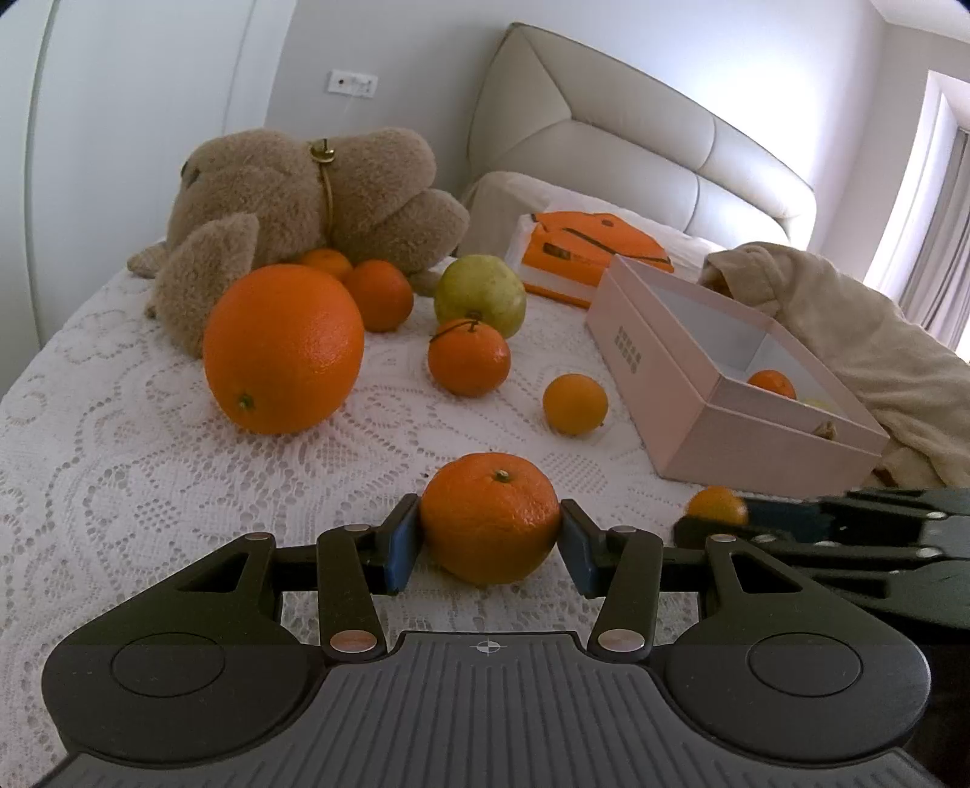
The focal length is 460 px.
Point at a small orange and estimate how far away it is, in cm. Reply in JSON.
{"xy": [575, 402], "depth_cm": 23.0}
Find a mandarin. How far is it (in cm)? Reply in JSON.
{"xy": [490, 516], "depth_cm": 12.5}
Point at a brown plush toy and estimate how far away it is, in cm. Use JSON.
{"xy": [302, 200], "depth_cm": 24.7}
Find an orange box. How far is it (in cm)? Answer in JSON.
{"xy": [595, 248], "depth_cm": 39.1}
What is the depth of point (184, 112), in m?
0.616
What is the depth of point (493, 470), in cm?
13.6
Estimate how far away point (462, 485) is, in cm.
13.1
